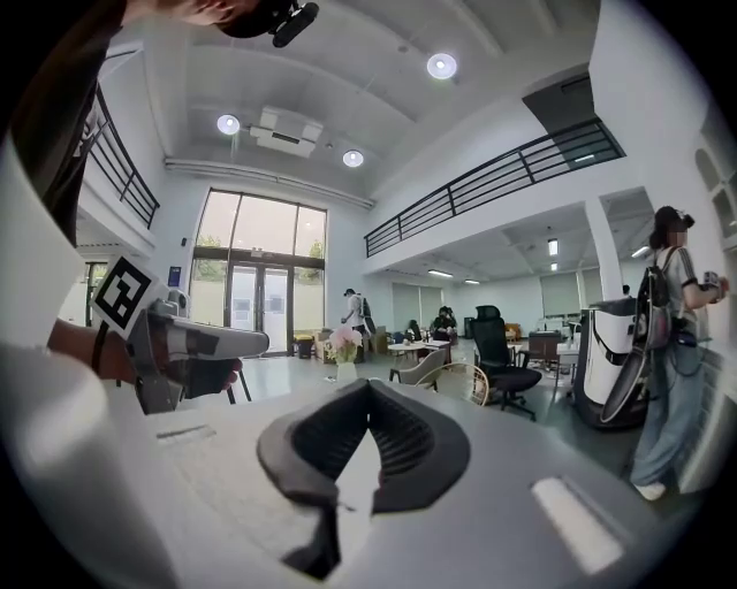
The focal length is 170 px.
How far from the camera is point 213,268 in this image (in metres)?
3.430

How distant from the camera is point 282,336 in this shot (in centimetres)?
424.1

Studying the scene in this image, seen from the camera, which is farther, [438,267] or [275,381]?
[438,267]

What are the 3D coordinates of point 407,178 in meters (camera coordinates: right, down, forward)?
(0.965, -3.100, 4.111)

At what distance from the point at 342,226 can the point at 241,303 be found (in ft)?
11.950

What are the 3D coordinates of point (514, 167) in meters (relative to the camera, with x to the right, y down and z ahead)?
(2.378, -2.120, 2.011)

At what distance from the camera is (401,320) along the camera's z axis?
6.081m

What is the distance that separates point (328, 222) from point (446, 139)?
3833 mm

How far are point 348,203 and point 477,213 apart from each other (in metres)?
4.099

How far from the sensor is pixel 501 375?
1309 mm

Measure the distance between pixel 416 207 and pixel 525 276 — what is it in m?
4.587

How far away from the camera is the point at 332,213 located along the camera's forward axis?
5094 mm

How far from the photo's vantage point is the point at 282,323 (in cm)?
427.9

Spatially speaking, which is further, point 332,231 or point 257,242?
point 332,231

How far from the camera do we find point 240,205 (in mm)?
3834

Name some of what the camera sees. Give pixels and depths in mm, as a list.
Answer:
- flowers (346, 337): 577 mm

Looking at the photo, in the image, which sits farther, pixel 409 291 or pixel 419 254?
pixel 409 291

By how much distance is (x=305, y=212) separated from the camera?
4.873m
